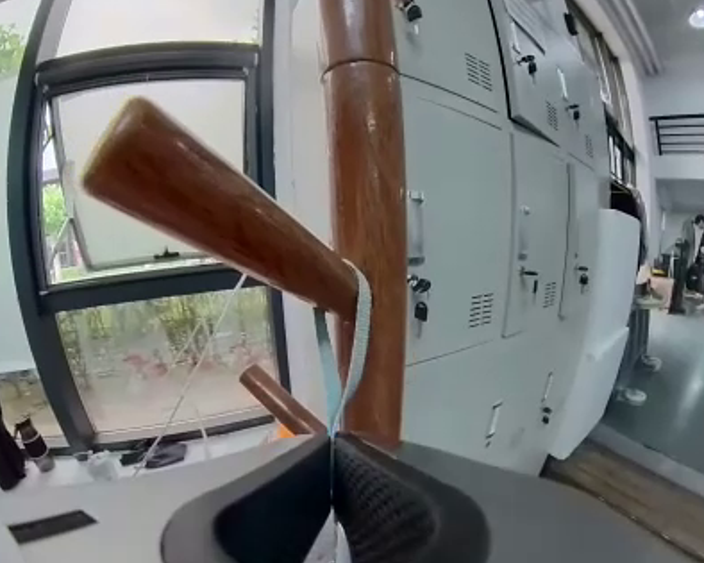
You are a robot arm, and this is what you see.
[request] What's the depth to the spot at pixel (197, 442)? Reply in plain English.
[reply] Estimated at 35.6 inches.
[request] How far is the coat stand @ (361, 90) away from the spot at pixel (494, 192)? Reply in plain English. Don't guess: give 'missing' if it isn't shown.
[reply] 17.3 inches or so.
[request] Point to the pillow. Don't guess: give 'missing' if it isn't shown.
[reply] missing
